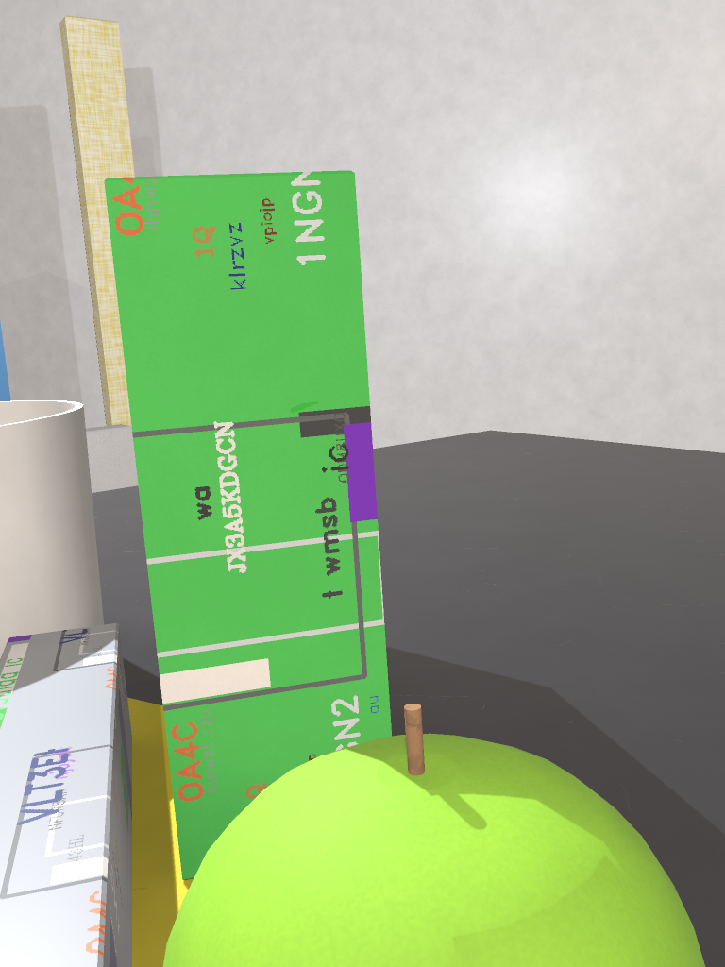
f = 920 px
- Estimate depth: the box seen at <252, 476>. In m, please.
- 0.231 metres.
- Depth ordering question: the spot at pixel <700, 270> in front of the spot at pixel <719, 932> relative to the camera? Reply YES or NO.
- NO.
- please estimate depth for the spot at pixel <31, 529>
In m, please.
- 0.336 metres.
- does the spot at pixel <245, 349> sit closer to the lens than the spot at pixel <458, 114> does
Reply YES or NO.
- YES.
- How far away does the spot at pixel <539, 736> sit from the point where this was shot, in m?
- 0.315 metres.
